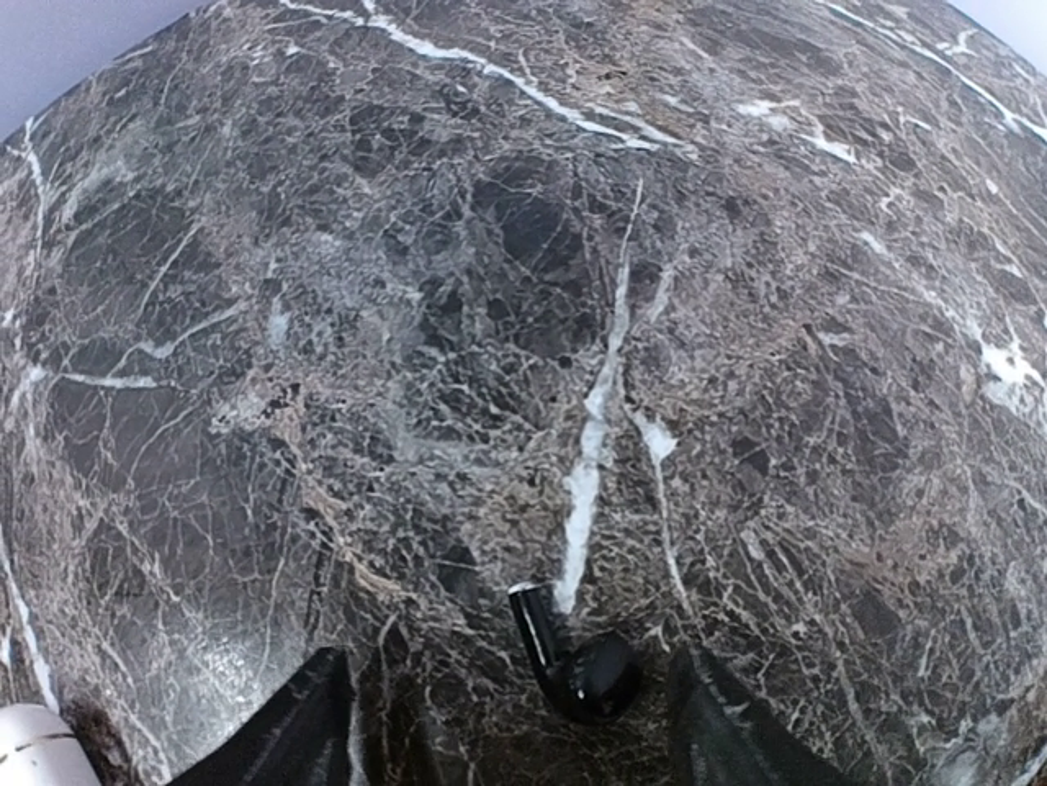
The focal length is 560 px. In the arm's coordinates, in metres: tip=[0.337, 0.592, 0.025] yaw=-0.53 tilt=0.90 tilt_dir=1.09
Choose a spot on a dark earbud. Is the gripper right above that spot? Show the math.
Dark earbud: at (591, 683)
Going straight down, the gripper lands at: (512, 677)
Offset right in the picture ≈ 0.014 m
Offset up in the picture ≈ -0.001 m
Picture right, in the arm's axes = (cos(yaw), sin(yaw)) = (cos(-0.53), sin(-0.53)) = (0.863, -0.506)
Picture up, in the arm's axes = (-sin(yaw), cos(yaw)) = (0.506, 0.863)
Move = offset right × picture right + offset up × picture up = 0.014 × (0.863, -0.506) + (-0.001) × (0.506, 0.863) = (0.012, -0.008) m
New position = tip + move = (0.337, 0.592) + (0.012, -0.008) = (0.349, 0.584) m
Distance to move = √(0.012² + (-0.008)²) = 0.014 m
Lined up (within 0.02 m)? 0.014 < 0.02, so yes
